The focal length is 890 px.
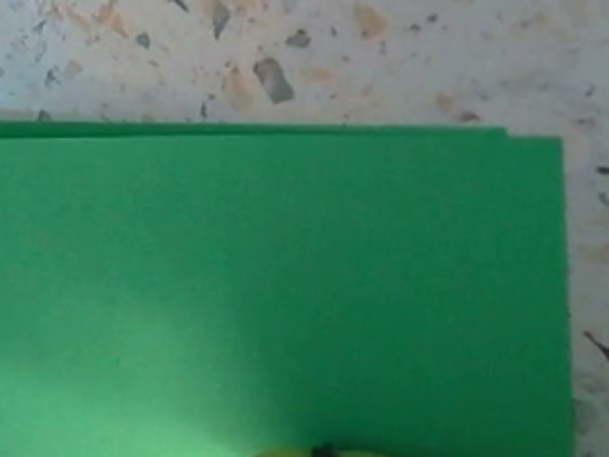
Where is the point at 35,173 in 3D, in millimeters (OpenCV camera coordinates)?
(-31, -6, 101)

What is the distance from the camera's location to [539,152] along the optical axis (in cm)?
7.2

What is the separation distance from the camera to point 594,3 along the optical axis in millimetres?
66

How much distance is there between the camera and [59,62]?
99 millimetres

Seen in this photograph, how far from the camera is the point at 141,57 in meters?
0.09

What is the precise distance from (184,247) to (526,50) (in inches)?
1.62

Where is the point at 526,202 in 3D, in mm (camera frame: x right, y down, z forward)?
(18, -2, 73)

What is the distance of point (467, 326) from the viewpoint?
79 mm

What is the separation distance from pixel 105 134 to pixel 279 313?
27 millimetres

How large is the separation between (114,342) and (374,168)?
0.04 m

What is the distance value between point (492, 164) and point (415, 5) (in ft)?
0.05

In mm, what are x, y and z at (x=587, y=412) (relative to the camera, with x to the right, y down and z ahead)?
(24, 16, 77)

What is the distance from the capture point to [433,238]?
7.8cm

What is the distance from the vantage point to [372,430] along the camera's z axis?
8.9 centimetres

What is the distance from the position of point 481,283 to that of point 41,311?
0.187ft

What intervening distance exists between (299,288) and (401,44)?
26 mm

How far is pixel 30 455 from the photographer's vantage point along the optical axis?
122mm

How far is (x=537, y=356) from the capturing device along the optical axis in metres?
0.08
